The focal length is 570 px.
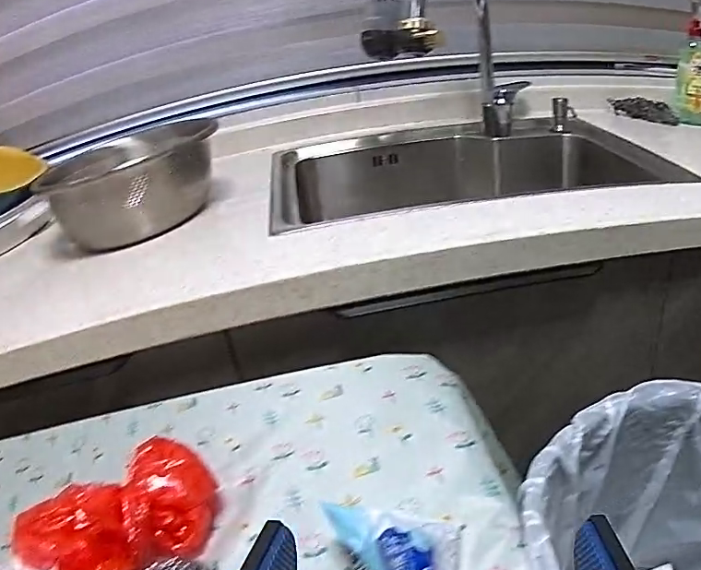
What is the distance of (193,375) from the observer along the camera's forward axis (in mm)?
581

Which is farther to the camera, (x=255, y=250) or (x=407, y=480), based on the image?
(x=255, y=250)

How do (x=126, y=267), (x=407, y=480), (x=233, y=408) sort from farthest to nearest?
(x=126, y=267), (x=233, y=408), (x=407, y=480)

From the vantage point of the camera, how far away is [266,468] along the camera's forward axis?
1.352ft

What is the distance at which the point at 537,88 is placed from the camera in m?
1.051

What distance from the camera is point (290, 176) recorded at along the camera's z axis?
2.938 feet

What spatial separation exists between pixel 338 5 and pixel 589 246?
71.7 cm

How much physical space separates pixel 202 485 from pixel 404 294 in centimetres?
29.0

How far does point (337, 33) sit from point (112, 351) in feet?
2.471

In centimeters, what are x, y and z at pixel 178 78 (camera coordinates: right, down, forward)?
(-33.5, -40.2, 101.9)

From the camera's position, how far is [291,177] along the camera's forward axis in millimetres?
895

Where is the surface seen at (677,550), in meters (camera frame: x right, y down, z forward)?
(0.307, 0.244, 0.434)

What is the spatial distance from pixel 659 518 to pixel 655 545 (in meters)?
0.037

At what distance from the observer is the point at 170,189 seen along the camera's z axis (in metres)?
0.708

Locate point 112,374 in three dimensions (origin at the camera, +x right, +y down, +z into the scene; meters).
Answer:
(-0.252, 0.084, 0.560)

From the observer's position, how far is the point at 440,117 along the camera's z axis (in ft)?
3.496

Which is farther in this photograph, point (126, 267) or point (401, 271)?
point (126, 267)

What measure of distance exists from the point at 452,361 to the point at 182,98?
29.78 inches

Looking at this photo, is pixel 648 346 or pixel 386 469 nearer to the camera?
pixel 386 469

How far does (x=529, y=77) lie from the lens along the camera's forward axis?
1.080 meters

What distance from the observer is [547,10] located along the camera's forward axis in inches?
41.04

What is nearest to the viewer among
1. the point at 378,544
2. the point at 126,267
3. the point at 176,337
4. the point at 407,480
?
the point at 378,544

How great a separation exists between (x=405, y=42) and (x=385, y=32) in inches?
1.50
